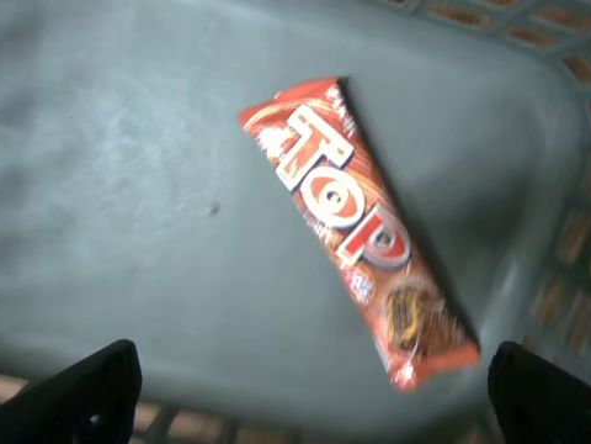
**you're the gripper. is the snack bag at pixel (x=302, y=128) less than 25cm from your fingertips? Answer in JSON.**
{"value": true}

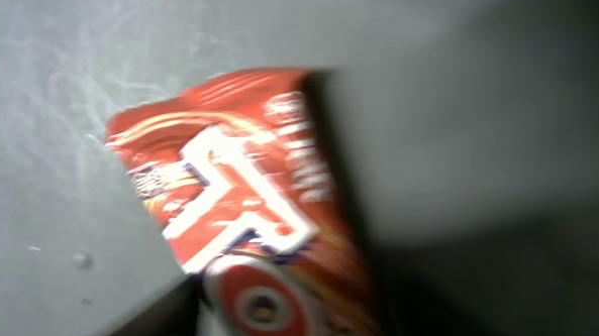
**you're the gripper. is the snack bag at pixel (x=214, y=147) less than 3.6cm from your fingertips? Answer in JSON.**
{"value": false}

